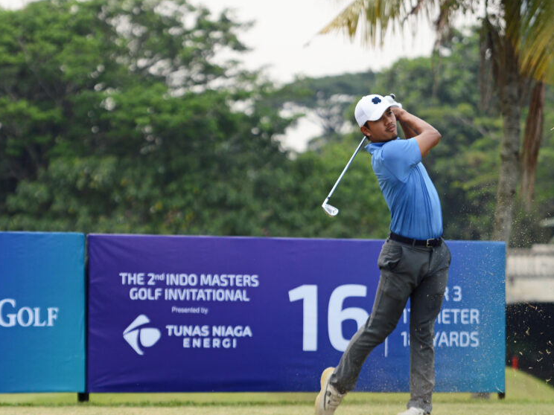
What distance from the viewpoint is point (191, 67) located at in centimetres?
5933

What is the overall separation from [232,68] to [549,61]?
45.8m

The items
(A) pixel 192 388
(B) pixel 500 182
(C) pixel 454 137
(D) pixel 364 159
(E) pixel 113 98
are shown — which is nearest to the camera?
(A) pixel 192 388

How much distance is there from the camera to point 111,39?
59.4 meters

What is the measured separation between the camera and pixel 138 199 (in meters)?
50.8

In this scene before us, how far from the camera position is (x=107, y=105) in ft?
181

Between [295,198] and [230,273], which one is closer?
[230,273]

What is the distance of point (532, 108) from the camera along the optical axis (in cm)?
1770

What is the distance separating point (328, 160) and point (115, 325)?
49.4m

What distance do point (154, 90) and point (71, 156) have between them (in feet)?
12.0

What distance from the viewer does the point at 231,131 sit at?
5646 centimetres

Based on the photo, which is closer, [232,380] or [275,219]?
[232,380]

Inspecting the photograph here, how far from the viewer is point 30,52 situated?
178 feet

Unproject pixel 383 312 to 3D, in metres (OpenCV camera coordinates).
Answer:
(0.62, 0.61, 9.42)

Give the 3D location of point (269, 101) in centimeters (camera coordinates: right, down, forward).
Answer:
(-30, -401, 6138)

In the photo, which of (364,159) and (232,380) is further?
(364,159)

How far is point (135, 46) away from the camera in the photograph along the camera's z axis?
6019 cm

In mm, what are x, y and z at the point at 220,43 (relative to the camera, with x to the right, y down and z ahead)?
(-2096, -6120, 60468)

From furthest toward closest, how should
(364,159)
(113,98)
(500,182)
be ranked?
(364,159), (113,98), (500,182)

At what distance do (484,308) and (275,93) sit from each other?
46806mm

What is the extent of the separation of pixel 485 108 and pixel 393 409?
7918 mm

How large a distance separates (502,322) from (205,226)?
3689 cm

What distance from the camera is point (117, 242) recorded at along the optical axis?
13.3 m
